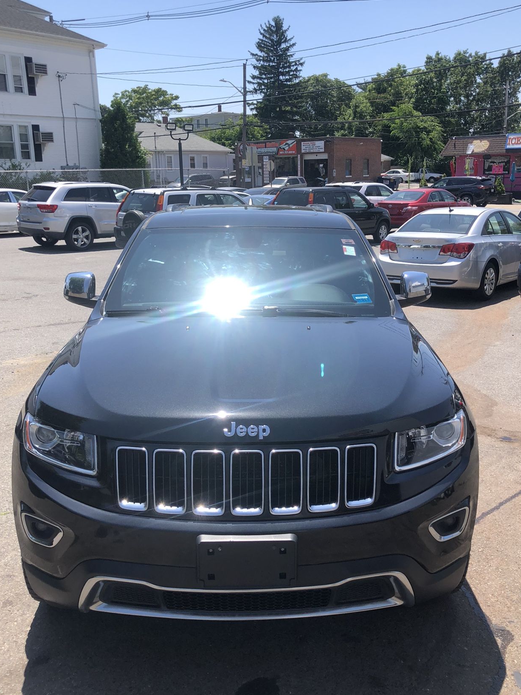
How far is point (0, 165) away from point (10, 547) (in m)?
33.6

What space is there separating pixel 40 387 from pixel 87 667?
1158mm

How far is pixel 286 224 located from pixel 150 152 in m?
49.9

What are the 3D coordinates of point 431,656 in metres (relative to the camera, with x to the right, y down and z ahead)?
(0.71, 1.29, 2.78)

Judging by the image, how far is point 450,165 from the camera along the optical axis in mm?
57645

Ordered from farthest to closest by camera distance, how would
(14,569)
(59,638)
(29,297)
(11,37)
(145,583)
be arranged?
(11,37) > (29,297) > (14,569) > (59,638) > (145,583)

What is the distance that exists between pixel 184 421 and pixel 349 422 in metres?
0.61

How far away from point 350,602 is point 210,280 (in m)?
2.06

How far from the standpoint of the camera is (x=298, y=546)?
2.36 metres

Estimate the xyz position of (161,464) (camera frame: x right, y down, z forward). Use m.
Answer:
(-0.36, 0.43, 2.45)

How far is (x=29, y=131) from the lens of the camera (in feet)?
114

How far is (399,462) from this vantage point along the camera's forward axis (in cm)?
254

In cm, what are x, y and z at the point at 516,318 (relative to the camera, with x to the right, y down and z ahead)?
(383, -44, 993)

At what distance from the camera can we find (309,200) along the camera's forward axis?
1855 cm

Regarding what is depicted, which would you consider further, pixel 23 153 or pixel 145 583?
pixel 23 153

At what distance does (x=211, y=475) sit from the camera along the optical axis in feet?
7.99

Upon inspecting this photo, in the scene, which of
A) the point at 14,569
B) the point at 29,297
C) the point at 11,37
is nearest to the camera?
the point at 14,569

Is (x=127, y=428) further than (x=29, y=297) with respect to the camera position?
No

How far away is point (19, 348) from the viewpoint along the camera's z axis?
26.0 ft

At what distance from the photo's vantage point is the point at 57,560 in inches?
98.5

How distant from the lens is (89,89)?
37.1m

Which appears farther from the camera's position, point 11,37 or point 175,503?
point 11,37

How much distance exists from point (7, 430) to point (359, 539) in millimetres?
3761
